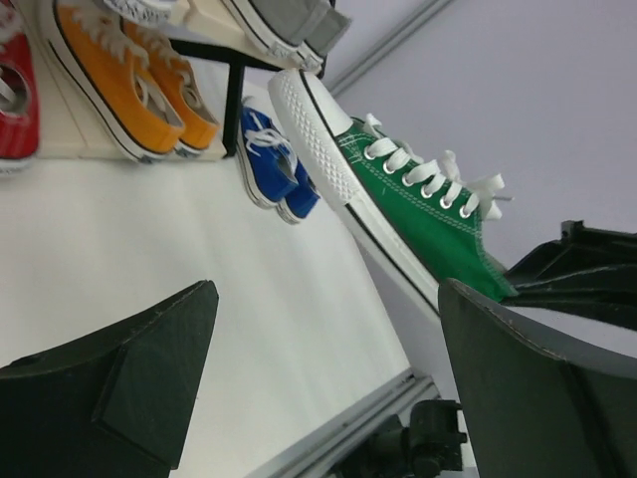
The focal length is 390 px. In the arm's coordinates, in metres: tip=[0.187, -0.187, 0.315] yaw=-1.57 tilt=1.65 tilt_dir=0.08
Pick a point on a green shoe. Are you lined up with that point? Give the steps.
Green shoe: at (412, 213)
Where the gripper would land if lowered vertically: (33, 460)
Offset right in the image ≈ 0.074 m
Offset up in the image ≈ 0.105 m
Image right, in the arm's axes = (cos(yaw), sin(yaw)) = (cos(-1.57), sin(-1.57)) = (0.001, -1.000)
Image up, in the arm's axes = (-sin(yaw), cos(yaw)) = (1.000, 0.001)
Move = offset right × image right + offset up × image up = 0.074 × (0.001, -1.000) + 0.105 × (1.000, 0.001) = (0.105, -0.074) m
New position = tip + move = (0.187, -0.187) + (0.105, -0.074) = (0.292, -0.261) m
Distance to move = √(0.105² + (-0.074)²) = 0.128 m
Lined up (within 0.02 m)? 0.128 ≥ 0.02, so no
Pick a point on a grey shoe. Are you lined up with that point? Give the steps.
Grey shoe: at (277, 25)
Where the gripper would land if lowered vertically: (33, 460)
Offset right in the image ≈ -0.040 m, ignoring height (the point only appears right of the landing spot because of the viewpoint)
Offset up in the image ≈ 0.329 m
Image right, in the arm's axes = (cos(yaw), sin(yaw)) = (cos(-1.57), sin(-1.57)) = (0.001, -1.000)
Image up, in the arm's axes = (-sin(yaw), cos(yaw)) = (1.000, 0.001)
Move = offset right × image right + offset up × image up = -0.040 × (0.001, -1.000) + 0.329 × (1.000, 0.001) = (0.329, 0.040) m
New position = tip + move = (0.187, -0.187) + (0.329, 0.040) = (0.516, -0.147) m
Distance to move = √(0.329² + 0.040²) = 0.331 m
Lined up (within 0.02 m)? 0.331 ≥ 0.02, so no
